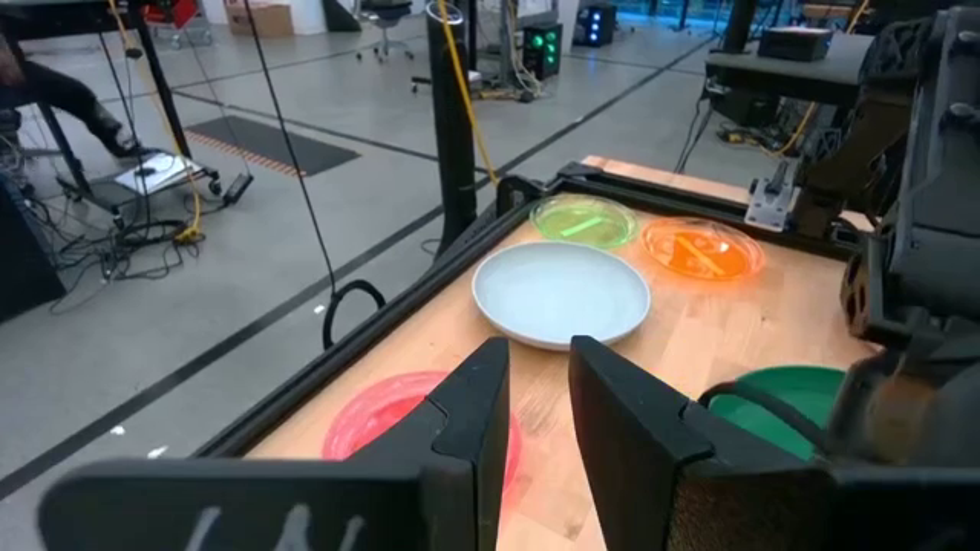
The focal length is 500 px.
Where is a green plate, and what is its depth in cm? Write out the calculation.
Position in the image: (579, 219)
Edge pixels: (532, 211), (636, 228)
Span in pixels = √((636 − 532)² + (228 − 211)²) = 105 px
Physical span ≈ 15.3 cm
Distance = focal length × physical span ÷ span in pixels = 500 × 15.3 ÷ 105 = 72.9 cm
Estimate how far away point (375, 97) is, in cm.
435.3
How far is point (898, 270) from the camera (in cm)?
20.9
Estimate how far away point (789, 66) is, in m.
1.04
